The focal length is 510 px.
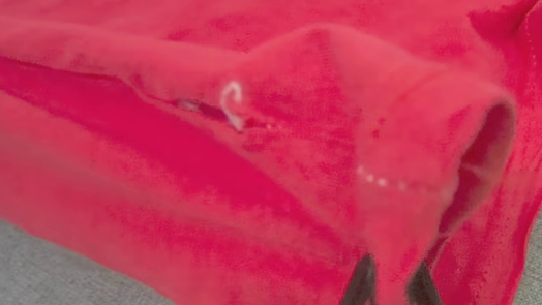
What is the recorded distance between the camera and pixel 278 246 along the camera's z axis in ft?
0.49

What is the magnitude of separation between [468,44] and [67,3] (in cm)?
18.3

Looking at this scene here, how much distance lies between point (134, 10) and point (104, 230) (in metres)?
0.10

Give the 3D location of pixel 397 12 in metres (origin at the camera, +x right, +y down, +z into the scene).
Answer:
(0.046, -0.051, 0.187)

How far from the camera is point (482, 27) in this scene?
0.556 ft

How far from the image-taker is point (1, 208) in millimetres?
210

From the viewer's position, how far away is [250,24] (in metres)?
0.21

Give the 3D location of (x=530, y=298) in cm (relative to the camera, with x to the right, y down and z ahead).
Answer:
(7.5, 4.2, 13.4)

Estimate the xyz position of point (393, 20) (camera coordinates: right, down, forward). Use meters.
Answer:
(0.044, -0.048, 0.186)

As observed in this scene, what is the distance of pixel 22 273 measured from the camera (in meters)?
0.20

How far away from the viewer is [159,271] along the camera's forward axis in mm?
175

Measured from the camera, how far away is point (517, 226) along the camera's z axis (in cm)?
14.2

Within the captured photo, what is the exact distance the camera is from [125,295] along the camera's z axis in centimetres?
18.2

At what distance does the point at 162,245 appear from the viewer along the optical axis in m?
0.17
